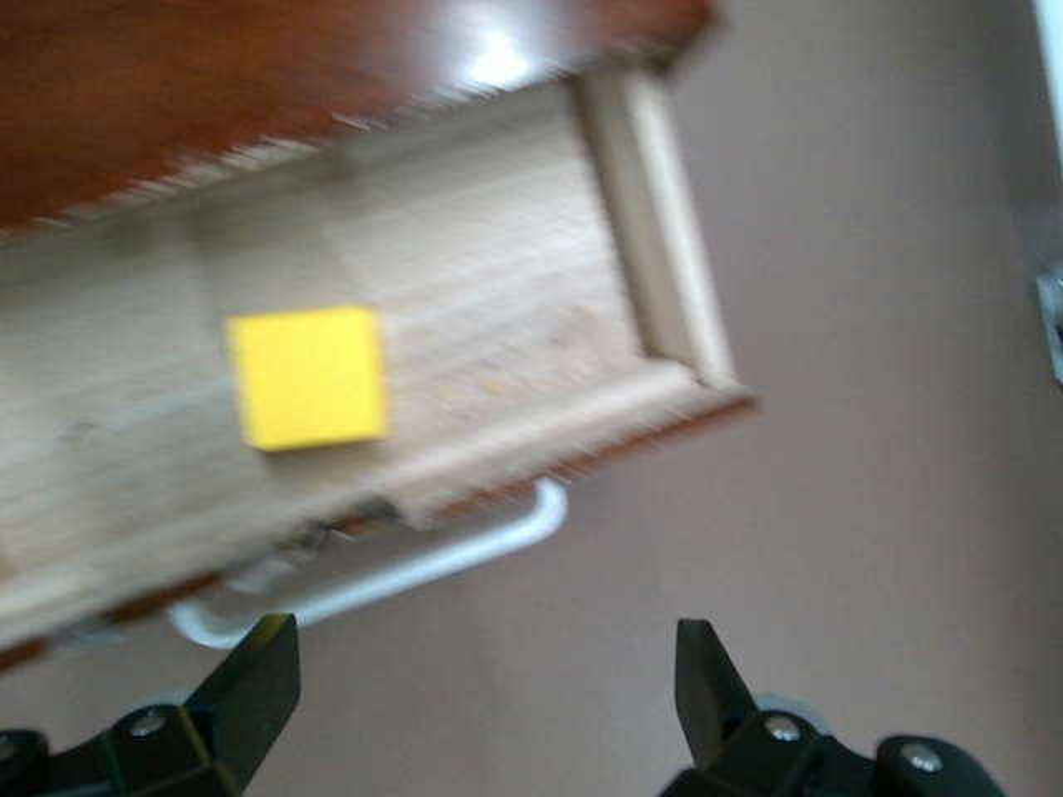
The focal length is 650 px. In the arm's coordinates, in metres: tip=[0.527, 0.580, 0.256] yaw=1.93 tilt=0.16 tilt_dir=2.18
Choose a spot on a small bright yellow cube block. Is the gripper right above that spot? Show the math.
Small bright yellow cube block: at (308, 366)
Where the gripper would land: (463, 512)
Offset right in the picture ≈ -0.058 m
Offset up in the picture ≈ 0.068 m
Picture right, in the arm's axes = (cos(yaw), sin(yaw)) = (cos(1.93), sin(1.93)) = (-0.352, 0.936)
Picture up, in the arm's axes = (-sin(yaw), cos(yaw)) = (-0.936, -0.352)
Move = offset right × picture right + offset up × picture up = -0.058 × (-0.352, 0.936) + 0.068 × (-0.936, -0.352) = (-0.043, -0.078) m
Target = tip + move = (0.527, 0.580) + (-0.043, -0.078) = (0.484, 0.502) m
Distance to move = √((-0.043)² + (-0.078)²) = 0.089 m
Lined up (within 0.02 m)? 0.089 ≥ 0.02, so no
